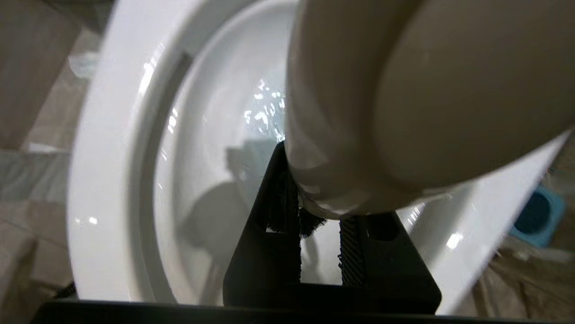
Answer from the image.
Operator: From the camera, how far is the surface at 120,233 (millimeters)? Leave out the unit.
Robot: 223
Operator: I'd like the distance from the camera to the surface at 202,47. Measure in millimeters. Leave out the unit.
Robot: 261
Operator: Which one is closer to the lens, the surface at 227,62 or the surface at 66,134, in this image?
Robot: surface at 227,62
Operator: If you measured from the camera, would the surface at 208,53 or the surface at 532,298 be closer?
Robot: surface at 208,53
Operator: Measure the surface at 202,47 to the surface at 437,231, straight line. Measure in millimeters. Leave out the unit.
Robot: 280
